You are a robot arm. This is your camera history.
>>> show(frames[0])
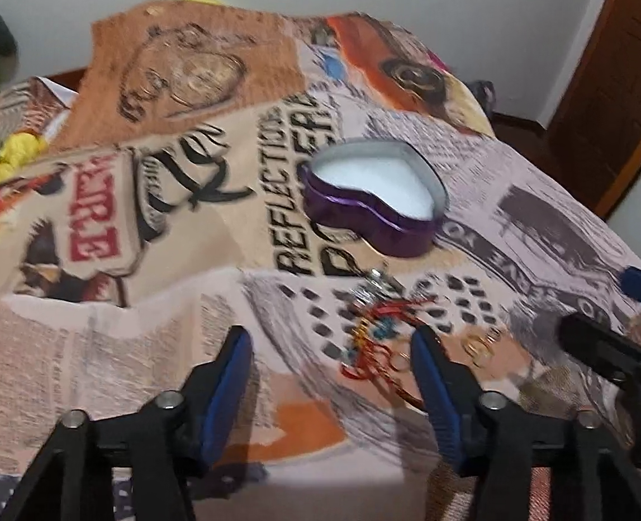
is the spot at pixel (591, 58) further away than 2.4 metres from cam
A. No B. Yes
A. No

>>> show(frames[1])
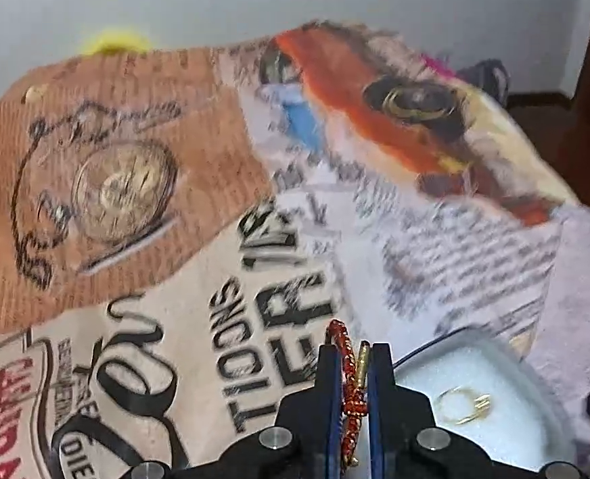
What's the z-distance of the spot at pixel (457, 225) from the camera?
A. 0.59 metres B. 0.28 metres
B. 0.28 metres

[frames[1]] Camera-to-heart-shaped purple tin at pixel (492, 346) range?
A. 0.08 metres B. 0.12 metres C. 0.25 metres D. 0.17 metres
D. 0.17 metres

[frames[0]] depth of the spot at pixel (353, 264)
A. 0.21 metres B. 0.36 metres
A. 0.21 metres

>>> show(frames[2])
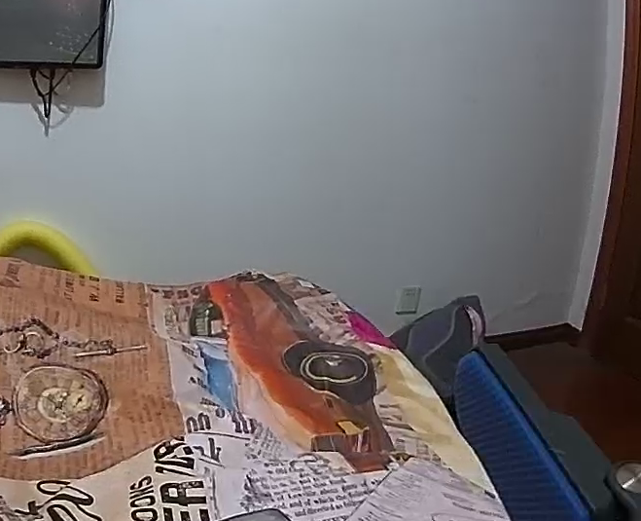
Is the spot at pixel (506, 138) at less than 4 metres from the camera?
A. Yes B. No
A. Yes

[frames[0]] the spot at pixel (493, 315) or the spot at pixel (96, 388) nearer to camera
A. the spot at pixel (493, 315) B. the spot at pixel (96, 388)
B. the spot at pixel (96, 388)

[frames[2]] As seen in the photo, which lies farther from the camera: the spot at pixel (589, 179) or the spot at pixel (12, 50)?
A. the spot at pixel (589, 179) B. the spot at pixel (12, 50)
A. the spot at pixel (589, 179)

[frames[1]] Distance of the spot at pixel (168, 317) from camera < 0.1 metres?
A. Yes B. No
B. No

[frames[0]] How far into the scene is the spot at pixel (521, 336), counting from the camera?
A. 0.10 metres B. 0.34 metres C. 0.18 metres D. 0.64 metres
C. 0.18 metres

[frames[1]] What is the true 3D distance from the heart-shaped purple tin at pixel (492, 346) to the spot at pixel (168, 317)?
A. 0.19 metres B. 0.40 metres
A. 0.19 metres

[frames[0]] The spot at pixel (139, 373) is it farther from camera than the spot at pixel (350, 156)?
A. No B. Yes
A. No

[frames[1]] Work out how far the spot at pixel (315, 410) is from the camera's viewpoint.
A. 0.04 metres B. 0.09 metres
B. 0.09 metres

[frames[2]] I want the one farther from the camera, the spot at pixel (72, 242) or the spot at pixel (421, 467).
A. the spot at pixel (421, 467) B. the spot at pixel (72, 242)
B. the spot at pixel (72, 242)

